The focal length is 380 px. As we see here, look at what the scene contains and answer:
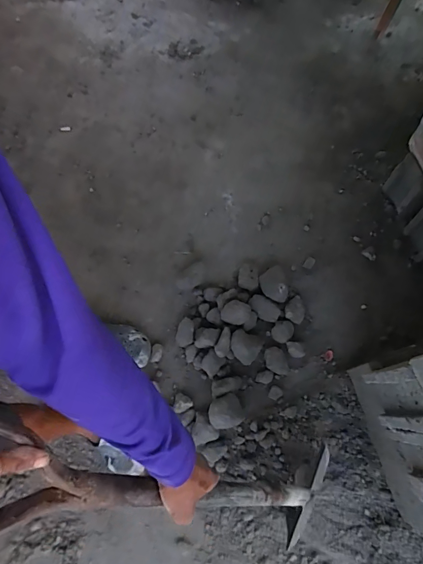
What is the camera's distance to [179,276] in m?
1.23

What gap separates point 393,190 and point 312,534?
108.0 cm

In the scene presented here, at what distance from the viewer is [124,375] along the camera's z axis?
33.8 centimetres

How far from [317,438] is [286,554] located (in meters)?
0.30

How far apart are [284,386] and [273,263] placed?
0.39 meters

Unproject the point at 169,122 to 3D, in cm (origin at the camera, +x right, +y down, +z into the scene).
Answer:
(-15.6, -60.0, 147.5)

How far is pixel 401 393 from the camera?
783mm

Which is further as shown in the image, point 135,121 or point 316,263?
point 135,121

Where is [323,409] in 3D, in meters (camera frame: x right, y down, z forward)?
(0.323, 0.367, 1.079)

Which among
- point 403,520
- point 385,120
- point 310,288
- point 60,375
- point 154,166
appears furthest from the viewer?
point 385,120

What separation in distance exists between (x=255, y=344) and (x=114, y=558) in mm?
677

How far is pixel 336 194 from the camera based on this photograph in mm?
1357

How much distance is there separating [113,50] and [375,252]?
127.7 centimetres

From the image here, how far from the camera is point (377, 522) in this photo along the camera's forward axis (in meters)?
0.99

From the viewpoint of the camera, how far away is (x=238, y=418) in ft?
3.22

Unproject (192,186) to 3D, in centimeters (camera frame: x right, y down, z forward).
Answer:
(-6.4, -32.8, 133.1)

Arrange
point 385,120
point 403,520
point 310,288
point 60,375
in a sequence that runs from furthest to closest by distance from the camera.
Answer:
point 385,120, point 310,288, point 403,520, point 60,375

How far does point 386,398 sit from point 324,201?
72.4 centimetres

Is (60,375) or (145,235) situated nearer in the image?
(60,375)

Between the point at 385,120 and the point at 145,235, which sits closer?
the point at 145,235

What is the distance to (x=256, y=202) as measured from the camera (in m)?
1.31

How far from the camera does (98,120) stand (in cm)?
148.6

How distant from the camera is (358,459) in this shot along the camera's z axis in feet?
3.42
